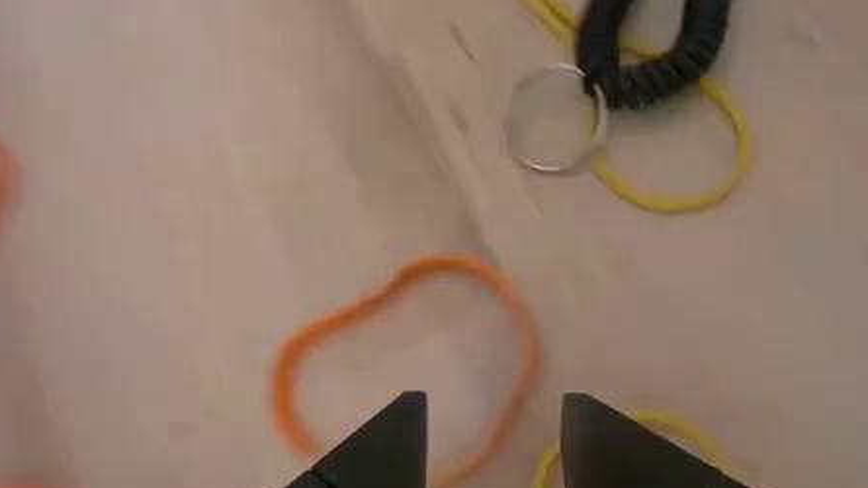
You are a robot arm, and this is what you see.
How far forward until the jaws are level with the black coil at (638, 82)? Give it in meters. 0.060
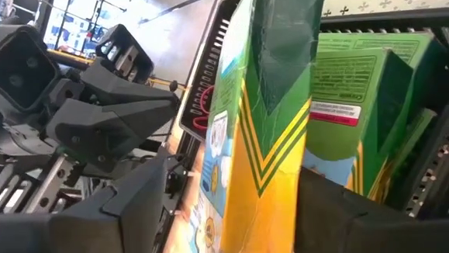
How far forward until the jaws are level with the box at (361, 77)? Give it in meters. 0.006
